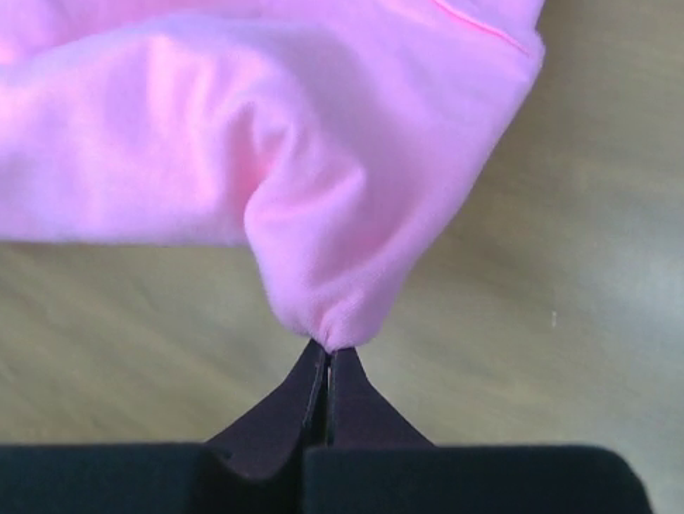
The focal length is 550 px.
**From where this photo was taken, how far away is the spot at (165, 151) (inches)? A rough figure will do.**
Approx. 7 in

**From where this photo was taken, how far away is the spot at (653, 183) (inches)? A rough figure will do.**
Approx. 13 in

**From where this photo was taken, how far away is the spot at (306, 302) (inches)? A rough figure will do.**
Approx. 6 in

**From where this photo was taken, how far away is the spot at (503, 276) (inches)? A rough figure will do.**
Approx. 15 in

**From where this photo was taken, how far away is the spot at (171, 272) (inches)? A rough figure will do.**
Approx. 18 in

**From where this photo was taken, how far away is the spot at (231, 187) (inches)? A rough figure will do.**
Approx. 7 in

